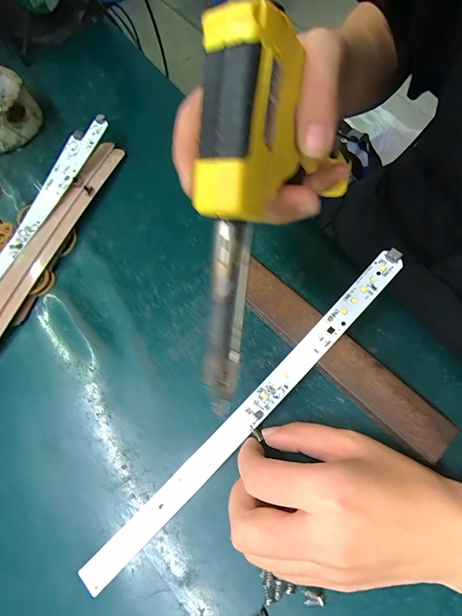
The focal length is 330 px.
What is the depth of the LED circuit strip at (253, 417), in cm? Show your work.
Endpoints: (402, 254), (86, 587)
Actual size ≈ 30.0 cm
Size in pixels = √((402 − 86)² + (587 − 254)²) = 459 px
Depth = focal length × actual size ÷ size in pixels = 330 × 30.0 ÷ 459 = 21.6 cm
